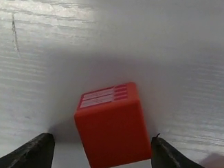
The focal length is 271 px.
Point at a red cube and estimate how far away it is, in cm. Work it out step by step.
Pixel: (111, 124)
Endpoints: (102, 88), (120, 165)
Apparent span = sqrt((120 - 102)^2 + (165 - 88)^2) = 79 px
Real span ≈ 3.9 cm
Depth = focal length * real span / apparent span = 271 * 3.9 / 79 = 13.4 cm
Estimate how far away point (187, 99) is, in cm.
14.4
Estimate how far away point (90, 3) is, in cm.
12.7
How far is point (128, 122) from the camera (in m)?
0.122
